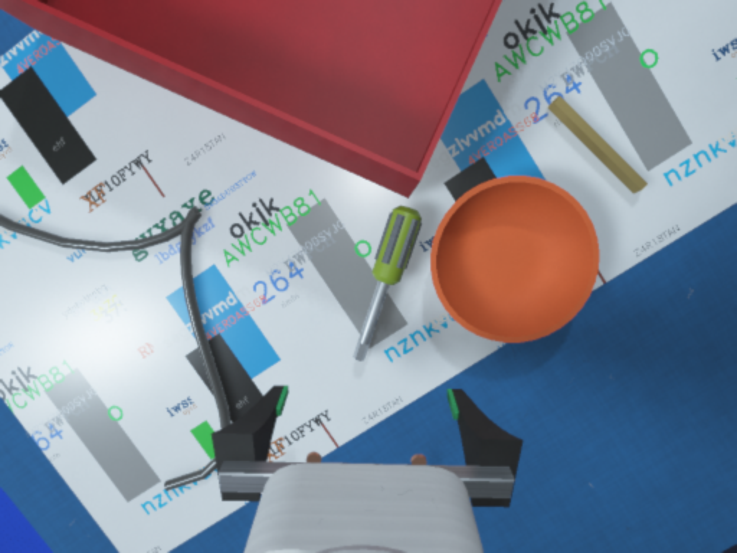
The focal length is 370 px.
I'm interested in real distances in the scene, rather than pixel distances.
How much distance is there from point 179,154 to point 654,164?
25.5cm

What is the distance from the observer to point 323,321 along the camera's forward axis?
0.694 feet

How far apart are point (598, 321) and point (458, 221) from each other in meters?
0.099

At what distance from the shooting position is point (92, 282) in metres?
0.214

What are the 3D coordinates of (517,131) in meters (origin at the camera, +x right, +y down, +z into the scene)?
(0.079, -0.077, 0.197)

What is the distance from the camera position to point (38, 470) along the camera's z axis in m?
0.228

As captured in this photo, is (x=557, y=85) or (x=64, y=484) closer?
(x=557, y=85)

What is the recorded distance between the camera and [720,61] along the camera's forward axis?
0.625 ft

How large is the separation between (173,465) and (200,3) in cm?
25.9

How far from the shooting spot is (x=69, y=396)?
0.726 ft

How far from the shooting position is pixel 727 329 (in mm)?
205

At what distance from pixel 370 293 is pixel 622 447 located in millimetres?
170

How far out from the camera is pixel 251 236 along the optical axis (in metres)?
0.208

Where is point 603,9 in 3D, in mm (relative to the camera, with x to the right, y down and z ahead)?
(120, -136, 190)

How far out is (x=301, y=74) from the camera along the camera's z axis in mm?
195

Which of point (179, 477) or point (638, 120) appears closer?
point (638, 120)
